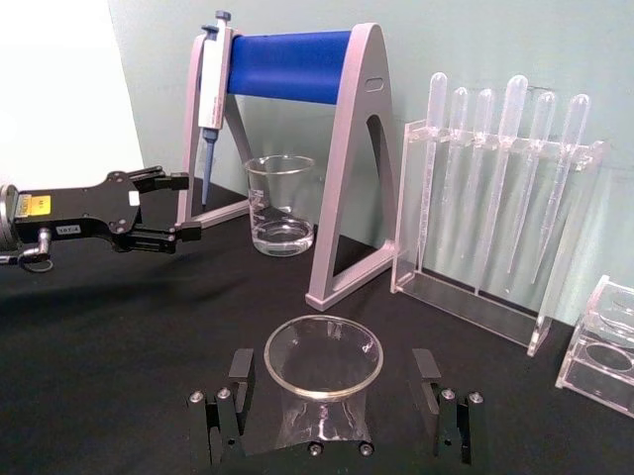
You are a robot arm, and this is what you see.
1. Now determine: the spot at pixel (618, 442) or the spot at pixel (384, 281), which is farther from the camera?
The spot at pixel (384, 281)
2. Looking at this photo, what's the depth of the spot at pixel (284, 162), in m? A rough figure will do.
0.54 m
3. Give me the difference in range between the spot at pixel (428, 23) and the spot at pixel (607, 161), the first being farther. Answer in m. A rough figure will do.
0.07 m
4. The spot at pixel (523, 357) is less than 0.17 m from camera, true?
No
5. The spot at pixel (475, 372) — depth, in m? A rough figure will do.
0.33 m
